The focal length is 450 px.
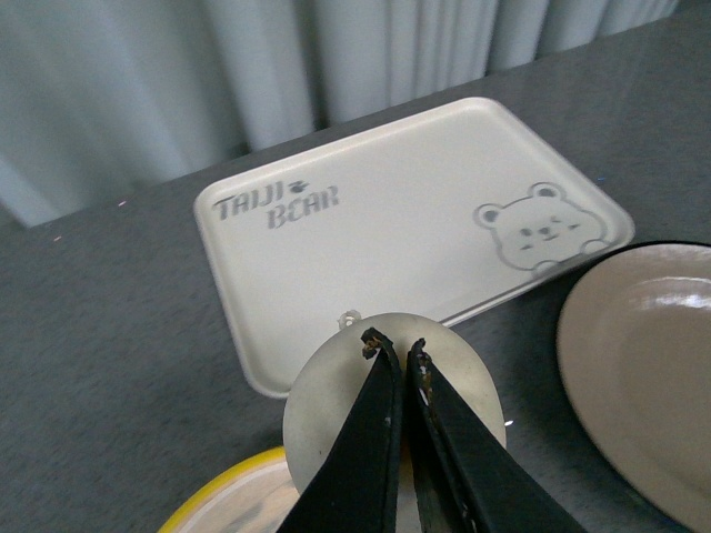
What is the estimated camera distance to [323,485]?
62 millimetres

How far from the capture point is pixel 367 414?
0.247ft

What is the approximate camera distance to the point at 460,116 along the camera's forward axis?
0.560m

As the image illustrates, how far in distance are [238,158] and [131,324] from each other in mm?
244

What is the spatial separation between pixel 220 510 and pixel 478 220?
337mm

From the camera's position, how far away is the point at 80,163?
0.460 m

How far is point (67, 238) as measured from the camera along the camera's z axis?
1.581 feet

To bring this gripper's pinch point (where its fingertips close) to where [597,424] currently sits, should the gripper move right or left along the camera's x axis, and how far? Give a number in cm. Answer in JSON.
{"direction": "right", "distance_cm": 14.8}

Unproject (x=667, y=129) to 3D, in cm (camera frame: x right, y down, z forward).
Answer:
(36.6, -16.9, 51.5)

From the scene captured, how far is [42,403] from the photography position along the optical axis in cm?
35.6

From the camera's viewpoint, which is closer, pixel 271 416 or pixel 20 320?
pixel 271 416

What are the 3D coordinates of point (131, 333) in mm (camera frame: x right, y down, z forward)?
(-199, 54, 392)

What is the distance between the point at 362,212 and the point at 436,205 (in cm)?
7.7

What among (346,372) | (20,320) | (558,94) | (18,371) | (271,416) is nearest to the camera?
(346,372)

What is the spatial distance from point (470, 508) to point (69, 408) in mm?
387

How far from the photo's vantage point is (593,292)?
34.7 centimetres

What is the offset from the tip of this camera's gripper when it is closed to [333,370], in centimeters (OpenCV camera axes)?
(-1.4, 0.2, 0.6)

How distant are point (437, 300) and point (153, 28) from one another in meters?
0.359

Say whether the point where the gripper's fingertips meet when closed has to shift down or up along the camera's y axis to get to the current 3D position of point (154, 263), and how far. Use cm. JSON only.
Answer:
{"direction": "up", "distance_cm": 3.1}

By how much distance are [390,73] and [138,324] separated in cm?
39.8

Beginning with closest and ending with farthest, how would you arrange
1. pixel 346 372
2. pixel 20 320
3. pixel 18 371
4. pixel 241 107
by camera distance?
pixel 346 372 < pixel 18 371 < pixel 20 320 < pixel 241 107

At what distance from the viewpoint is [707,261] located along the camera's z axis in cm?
34.0

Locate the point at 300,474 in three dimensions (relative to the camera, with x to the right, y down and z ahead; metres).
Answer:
(-0.013, 0.047, 0.102)

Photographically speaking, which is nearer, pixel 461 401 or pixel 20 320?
pixel 461 401

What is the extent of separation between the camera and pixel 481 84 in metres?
0.596

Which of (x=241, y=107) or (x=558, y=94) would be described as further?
(x=558, y=94)

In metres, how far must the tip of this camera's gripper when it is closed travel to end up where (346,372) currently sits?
0.012
